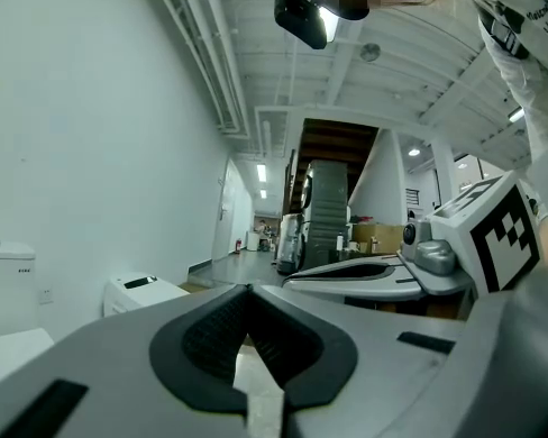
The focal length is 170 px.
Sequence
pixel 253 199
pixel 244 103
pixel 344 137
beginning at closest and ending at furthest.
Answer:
pixel 244 103, pixel 344 137, pixel 253 199

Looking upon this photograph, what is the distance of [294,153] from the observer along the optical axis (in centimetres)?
301.5

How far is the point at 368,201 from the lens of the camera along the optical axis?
301.2cm

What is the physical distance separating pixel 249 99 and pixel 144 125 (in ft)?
4.959

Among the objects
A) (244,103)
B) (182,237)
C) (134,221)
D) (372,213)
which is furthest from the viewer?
(372,213)

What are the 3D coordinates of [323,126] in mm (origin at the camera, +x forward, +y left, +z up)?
(2271, -768, 1332)

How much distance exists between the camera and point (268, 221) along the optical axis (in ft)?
12.699

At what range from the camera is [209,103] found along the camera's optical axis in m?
1.571

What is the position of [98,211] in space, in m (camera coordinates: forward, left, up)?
(0.648, 0.976, 0.019)

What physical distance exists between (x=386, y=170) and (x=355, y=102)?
47.24 inches

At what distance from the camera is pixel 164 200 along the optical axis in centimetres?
123.1

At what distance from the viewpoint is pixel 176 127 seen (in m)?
1.169

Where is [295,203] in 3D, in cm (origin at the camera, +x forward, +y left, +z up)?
(354.3, -45.8, 31.2)

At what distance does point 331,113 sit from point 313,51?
0.803 m

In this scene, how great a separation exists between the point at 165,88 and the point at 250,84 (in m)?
1.246

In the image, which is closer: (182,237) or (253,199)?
(182,237)

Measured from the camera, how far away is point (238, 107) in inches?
76.25

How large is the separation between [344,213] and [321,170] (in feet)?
2.008

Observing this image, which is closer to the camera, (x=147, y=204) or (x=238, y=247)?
(x=147, y=204)

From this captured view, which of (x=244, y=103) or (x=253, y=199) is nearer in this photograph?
(x=244, y=103)

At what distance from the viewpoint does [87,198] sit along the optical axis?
0.563 m

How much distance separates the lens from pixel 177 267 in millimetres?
1568

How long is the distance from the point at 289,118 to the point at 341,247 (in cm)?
179.4
